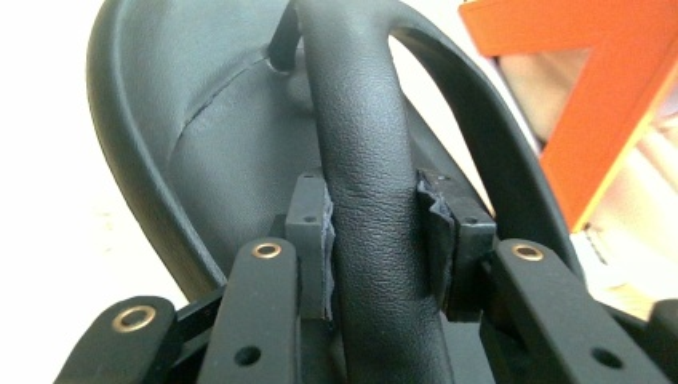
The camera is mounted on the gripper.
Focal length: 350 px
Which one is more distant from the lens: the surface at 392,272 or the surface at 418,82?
The surface at 418,82
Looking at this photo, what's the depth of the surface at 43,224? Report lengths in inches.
Around 4.1 in
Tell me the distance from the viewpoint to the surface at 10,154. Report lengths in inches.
Around 4.1 in
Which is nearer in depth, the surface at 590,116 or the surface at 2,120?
The surface at 2,120
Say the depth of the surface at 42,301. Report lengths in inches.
Around 3.9 in
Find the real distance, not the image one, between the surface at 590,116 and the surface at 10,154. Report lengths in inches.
Around 8.5 in
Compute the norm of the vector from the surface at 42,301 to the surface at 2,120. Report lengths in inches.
Around 2.2 in
